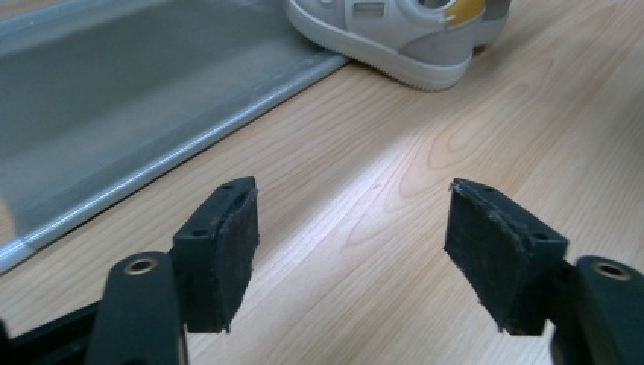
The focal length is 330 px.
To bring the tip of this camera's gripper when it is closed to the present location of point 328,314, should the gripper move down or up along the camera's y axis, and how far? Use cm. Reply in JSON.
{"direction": "down", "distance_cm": 5.3}

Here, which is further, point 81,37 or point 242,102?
point 81,37

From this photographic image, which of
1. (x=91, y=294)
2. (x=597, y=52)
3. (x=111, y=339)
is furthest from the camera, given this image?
(x=597, y=52)

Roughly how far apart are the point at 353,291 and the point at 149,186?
0.438 ft

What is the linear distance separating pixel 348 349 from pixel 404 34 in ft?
0.650

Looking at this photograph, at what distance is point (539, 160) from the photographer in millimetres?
211

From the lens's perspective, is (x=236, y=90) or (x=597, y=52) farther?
(x=597, y=52)

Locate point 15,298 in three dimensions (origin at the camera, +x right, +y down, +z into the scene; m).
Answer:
(-0.145, 0.055, 0.155)

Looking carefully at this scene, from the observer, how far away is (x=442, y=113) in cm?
23.9

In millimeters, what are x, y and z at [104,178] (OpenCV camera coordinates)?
(-131, -3, 196)

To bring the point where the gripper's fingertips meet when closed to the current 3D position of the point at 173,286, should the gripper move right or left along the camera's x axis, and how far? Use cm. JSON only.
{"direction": "left", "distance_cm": 3.8}

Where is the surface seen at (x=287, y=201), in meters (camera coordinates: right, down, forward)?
(-0.020, 0.011, 0.190)

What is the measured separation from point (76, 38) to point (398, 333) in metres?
0.346

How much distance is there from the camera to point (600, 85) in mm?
259

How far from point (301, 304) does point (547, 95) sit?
0.243m

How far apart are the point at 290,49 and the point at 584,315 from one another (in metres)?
0.276

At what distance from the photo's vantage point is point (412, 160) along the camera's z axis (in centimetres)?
21.0

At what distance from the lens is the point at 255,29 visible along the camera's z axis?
11.95 inches

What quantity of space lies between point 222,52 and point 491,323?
0.892 ft

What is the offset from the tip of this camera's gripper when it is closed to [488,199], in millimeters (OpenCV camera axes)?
(33, -3, -29)

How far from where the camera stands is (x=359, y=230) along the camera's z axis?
17.9cm

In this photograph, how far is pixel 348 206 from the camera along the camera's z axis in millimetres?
189

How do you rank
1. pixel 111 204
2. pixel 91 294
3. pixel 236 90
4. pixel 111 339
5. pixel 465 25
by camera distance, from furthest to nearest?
1. pixel 236 90
2. pixel 465 25
3. pixel 111 204
4. pixel 91 294
5. pixel 111 339

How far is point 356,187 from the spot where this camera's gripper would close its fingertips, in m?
0.084

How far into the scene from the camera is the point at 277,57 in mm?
277

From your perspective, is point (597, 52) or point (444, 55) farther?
point (597, 52)

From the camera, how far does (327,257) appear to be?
16.9cm
